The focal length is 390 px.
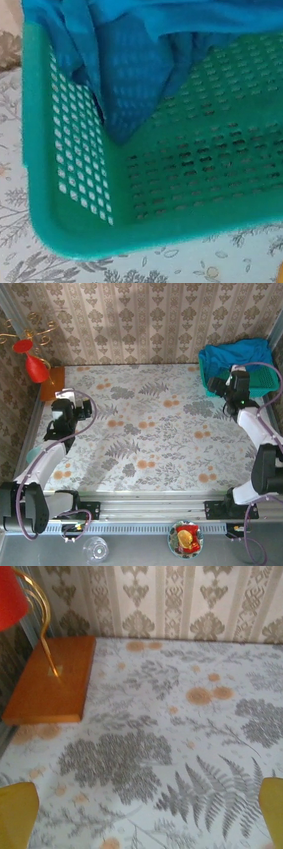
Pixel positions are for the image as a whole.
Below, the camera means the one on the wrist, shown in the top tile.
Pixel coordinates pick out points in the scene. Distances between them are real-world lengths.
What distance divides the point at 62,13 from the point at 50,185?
146mm

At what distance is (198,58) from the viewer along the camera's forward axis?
0.348 metres

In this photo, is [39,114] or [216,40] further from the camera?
[216,40]

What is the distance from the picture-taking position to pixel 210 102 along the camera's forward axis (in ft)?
1.167

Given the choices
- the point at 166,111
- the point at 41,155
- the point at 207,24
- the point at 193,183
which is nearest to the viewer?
the point at 41,155

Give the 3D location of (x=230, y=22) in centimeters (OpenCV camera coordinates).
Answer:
(6.3, -8.5, 27.8)

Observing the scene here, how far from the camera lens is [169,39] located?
315 millimetres

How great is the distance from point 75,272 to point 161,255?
0.220 feet

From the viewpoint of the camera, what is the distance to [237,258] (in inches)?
11.17

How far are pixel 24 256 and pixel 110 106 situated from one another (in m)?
0.145

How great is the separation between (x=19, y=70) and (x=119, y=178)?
7.56 inches

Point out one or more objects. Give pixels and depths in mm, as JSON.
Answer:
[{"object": "basket", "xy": [85, 240], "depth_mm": 195}]

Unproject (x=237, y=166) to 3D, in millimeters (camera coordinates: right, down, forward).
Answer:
(77, 20, 318)

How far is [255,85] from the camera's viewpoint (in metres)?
0.358

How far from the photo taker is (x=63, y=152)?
25.1cm

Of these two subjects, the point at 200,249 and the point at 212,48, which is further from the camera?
the point at 212,48

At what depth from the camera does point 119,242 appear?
19.3 centimetres

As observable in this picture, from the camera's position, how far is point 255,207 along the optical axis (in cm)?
19.2
